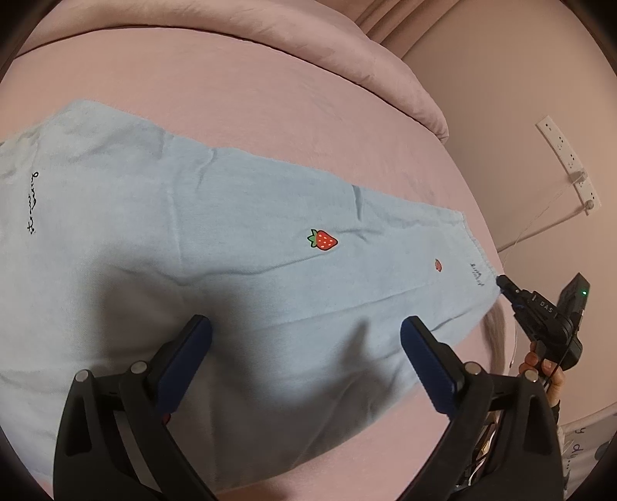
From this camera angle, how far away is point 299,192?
163 millimetres

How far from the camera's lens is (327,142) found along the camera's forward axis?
8.27 inches

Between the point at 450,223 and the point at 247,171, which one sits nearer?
the point at 247,171

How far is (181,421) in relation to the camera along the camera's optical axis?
0.08 m

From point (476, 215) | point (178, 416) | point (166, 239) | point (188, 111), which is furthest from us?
point (476, 215)

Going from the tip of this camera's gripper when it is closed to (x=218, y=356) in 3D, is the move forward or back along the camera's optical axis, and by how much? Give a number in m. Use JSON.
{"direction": "back", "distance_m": 0.028}

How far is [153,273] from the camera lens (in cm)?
9.7

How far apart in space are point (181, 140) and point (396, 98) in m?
0.48

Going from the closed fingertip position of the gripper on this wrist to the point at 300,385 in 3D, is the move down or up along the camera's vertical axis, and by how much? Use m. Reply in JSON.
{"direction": "down", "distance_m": 0.037}

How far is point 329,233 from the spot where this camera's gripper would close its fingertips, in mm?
60

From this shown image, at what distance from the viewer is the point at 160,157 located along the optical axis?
11.6cm

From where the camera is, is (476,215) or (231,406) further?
(476,215)

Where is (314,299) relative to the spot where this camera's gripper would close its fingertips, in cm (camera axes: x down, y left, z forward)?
(-0.7, -0.5, 0.9)

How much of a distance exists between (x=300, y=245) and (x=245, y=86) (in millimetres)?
170

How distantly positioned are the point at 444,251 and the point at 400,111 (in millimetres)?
393

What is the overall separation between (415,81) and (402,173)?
1.190 feet

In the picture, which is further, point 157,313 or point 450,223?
point 450,223

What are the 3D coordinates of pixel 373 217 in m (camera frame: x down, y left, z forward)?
(-0.030, -0.056, 0.196)

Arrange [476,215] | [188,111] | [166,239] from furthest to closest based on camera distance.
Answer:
[476,215]
[188,111]
[166,239]

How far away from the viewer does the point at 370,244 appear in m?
0.18

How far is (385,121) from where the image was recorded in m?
0.34

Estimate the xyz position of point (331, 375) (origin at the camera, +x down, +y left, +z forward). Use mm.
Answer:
(71, -14, 126)

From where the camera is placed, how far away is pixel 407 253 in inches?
8.09

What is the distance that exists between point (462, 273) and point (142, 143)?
346 mm

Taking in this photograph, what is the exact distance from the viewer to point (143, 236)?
98mm

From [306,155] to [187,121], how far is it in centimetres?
9.9

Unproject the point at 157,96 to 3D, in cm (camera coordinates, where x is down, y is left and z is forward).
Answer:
(-12.3, 11.8, 12.8)
